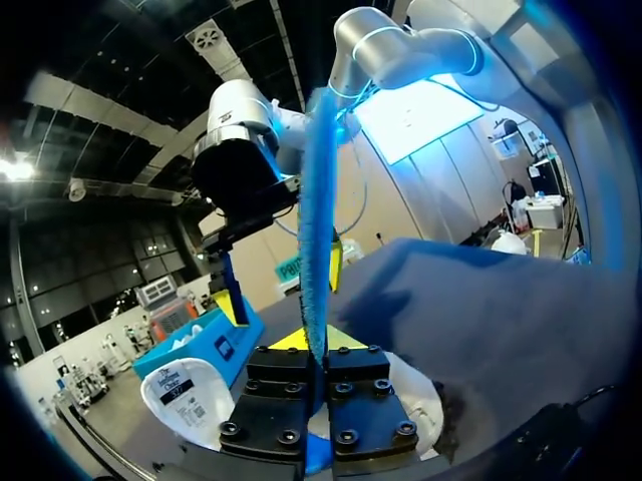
- Measure the straight-line distance from the surface at (368, 170) to the surface at (187, 385). (in metres)
- 2.11 m
- Pick the nearer of the surface at (187, 385) and the surface at (415, 100).
- The surface at (187, 385)
- What distance is the surface at (219, 124) from the camera at (metres)?
- 0.21 m
- Is the surface at (348, 236) or is the surface at (222, 351) the farther one from the camera?
- The surface at (348, 236)
